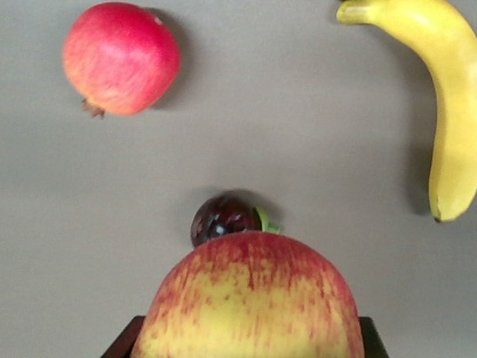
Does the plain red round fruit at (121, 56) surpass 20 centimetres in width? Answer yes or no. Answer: no
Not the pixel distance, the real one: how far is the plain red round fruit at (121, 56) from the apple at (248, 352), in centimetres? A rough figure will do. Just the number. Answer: 25
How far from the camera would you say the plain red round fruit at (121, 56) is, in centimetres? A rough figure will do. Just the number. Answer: 29
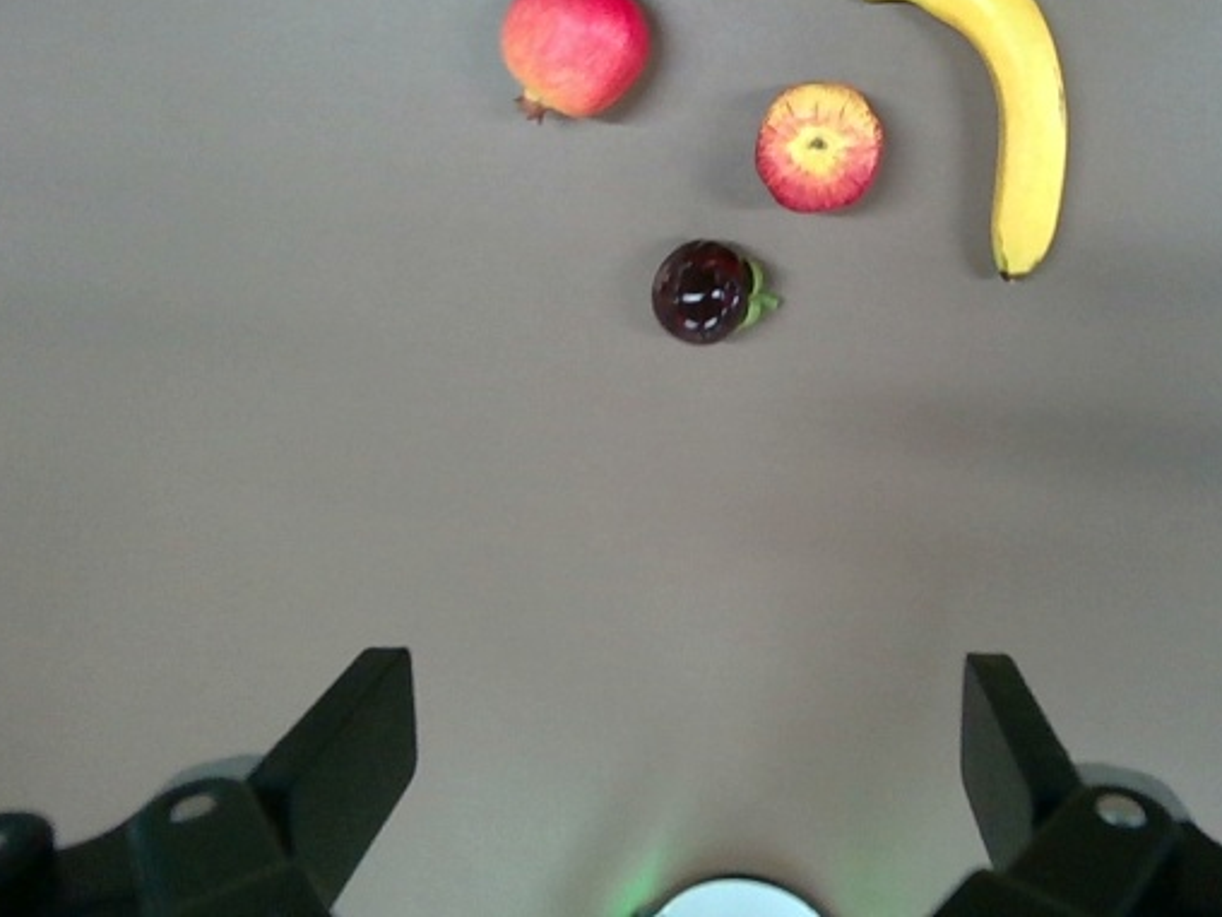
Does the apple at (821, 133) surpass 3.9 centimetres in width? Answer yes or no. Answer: yes
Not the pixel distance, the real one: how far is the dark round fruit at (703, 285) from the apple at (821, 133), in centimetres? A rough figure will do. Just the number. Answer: 11
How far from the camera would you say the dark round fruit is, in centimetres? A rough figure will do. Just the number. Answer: 53
